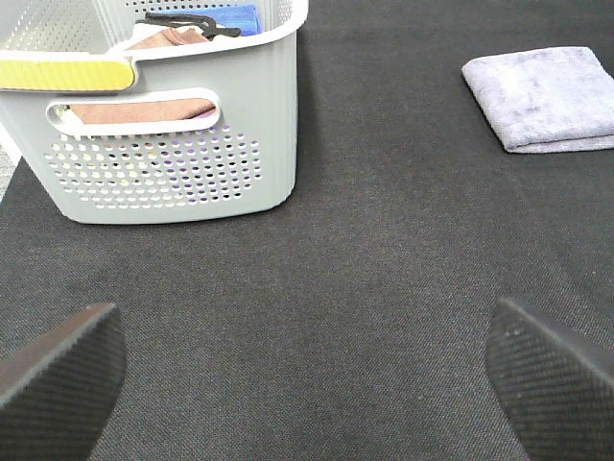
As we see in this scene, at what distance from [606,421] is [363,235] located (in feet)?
1.091

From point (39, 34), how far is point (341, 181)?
297 mm

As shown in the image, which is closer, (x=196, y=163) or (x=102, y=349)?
(x=102, y=349)

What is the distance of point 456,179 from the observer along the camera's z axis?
0.448 m

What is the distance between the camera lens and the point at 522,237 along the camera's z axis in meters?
0.404

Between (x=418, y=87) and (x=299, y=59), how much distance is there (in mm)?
146

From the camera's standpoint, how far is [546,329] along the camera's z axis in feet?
0.299

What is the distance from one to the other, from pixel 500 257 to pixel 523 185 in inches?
3.52

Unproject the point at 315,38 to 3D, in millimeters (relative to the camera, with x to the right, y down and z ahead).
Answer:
(12, -215, 599)

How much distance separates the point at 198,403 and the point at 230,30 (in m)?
0.393

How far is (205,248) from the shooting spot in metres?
0.403

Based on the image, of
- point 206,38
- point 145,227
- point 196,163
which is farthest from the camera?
point 206,38

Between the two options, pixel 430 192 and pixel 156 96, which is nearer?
pixel 156 96

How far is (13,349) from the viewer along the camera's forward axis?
35.0 centimetres

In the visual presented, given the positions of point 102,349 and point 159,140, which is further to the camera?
point 159,140

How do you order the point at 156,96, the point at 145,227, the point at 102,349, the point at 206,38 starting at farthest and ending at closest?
the point at 206,38 > the point at 145,227 > the point at 156,96 > the point at 102,349

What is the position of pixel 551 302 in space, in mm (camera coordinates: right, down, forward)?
(188, 71, 366)

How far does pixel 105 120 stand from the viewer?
0.332 meters

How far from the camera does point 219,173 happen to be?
372 mm

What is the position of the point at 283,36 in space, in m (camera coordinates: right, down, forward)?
(-0.013, -0.107, 0.293)

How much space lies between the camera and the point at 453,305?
14.39 inches

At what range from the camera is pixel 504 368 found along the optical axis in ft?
0.341

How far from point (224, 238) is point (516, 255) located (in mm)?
244
